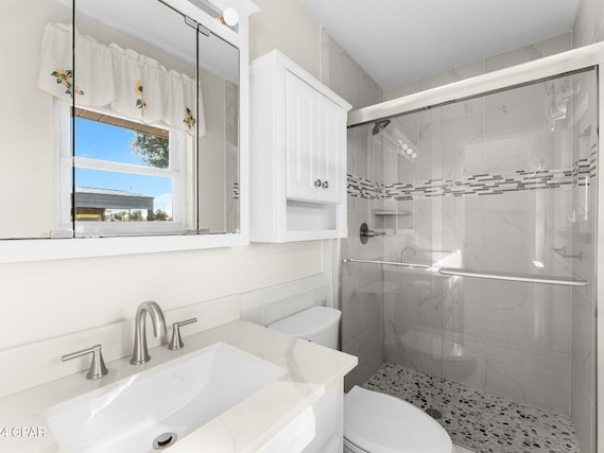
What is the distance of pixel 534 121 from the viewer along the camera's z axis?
1.50 meters

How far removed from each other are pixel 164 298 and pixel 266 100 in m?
0.88

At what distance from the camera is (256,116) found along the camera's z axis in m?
1.24

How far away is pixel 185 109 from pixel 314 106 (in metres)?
0.61

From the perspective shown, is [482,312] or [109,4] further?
[482,312]

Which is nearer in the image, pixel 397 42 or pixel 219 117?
pixel 219 117

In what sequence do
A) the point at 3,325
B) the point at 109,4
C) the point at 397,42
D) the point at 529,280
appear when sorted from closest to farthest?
the point at 3,325 < the point at 109,4 < the point at 529,280 < the point at 397,42

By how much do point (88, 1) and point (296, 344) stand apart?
1.19m

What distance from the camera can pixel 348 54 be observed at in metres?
2.01

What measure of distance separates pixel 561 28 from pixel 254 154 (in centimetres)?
210

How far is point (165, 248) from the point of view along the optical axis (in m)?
0.94

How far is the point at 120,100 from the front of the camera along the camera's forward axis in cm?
86

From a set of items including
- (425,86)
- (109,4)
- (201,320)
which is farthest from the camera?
(425,86)

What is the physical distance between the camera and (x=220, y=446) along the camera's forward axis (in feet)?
1.78

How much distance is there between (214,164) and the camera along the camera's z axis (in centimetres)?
110

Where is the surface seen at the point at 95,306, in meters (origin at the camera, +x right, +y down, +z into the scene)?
(-0.61, 0.23, 0.85)

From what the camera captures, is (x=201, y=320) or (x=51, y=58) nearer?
(x=51, y=58)

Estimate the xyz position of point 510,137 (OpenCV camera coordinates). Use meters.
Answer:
(1.20, -0.51, 1.60)

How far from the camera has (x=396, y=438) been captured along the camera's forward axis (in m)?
1.04

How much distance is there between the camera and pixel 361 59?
2063mm

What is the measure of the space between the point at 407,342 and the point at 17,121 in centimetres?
204

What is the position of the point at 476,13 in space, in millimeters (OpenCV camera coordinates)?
(1006, -1230, 1610)

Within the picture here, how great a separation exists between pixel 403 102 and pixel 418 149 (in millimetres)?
295
